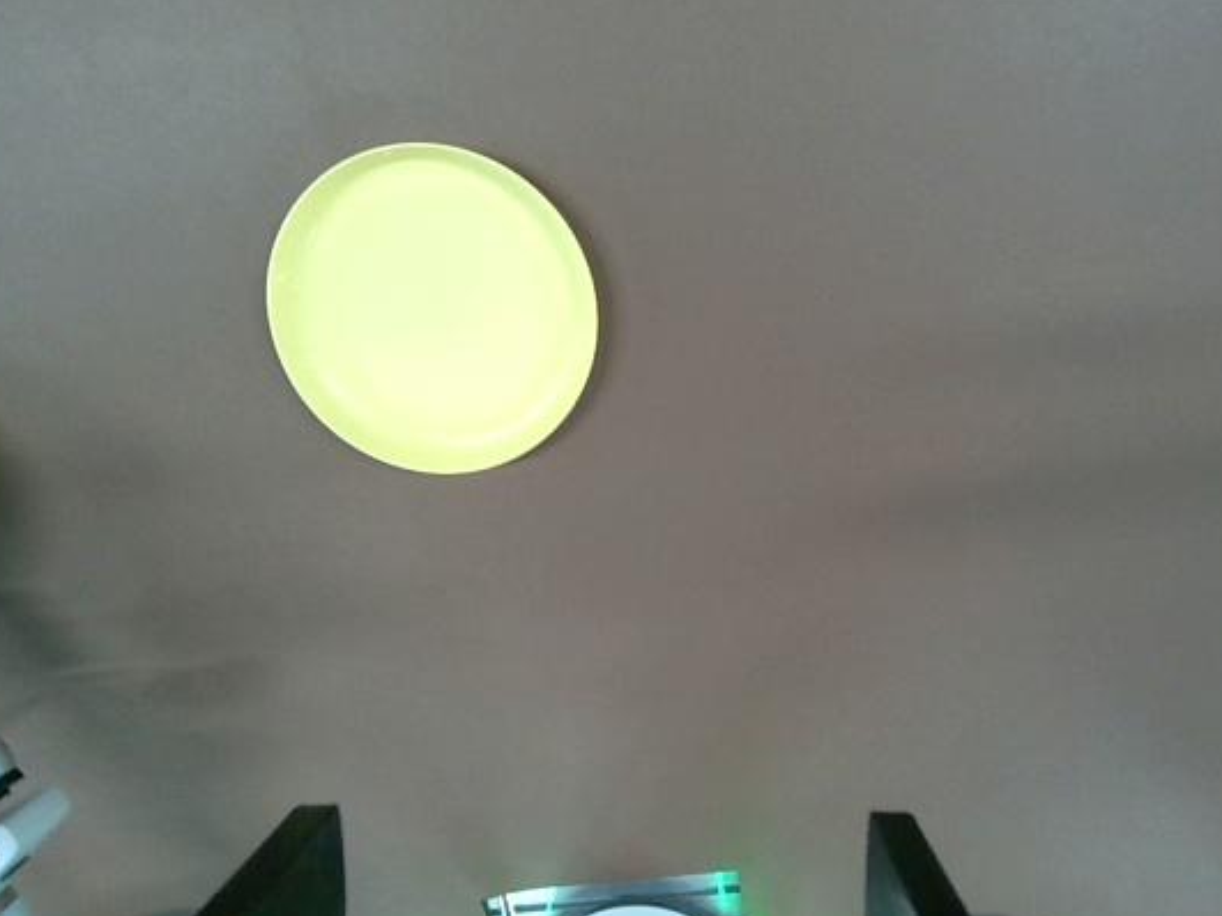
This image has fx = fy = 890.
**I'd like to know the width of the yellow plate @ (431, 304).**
18.4 cm or so.

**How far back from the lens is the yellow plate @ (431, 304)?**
50.8 cm from the camera.

